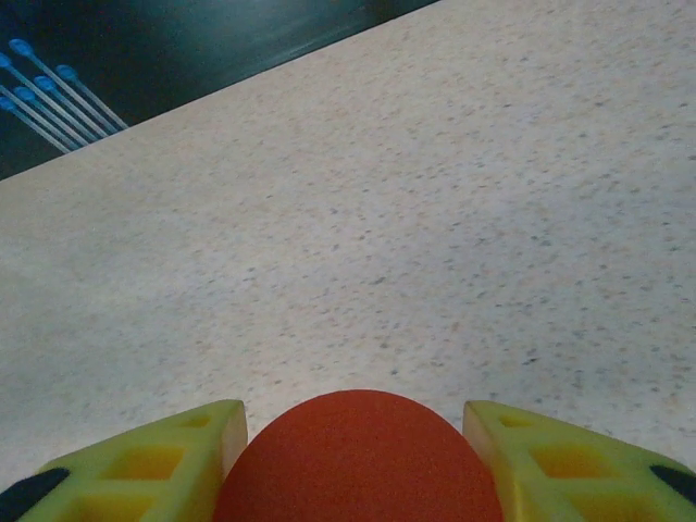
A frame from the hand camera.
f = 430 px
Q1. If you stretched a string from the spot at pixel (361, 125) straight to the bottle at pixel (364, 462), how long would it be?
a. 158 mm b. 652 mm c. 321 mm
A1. c. 321 mm

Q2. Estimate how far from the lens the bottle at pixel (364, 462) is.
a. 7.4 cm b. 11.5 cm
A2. a. 7.4 cm

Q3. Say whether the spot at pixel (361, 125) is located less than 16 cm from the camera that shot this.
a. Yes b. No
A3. b. No

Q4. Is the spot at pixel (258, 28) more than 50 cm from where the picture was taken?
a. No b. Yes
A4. a. No

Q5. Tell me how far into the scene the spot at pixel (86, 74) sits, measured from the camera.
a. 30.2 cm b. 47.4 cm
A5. b. 47.4 cm

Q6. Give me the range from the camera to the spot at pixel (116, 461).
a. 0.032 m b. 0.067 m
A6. b. 0.067 m

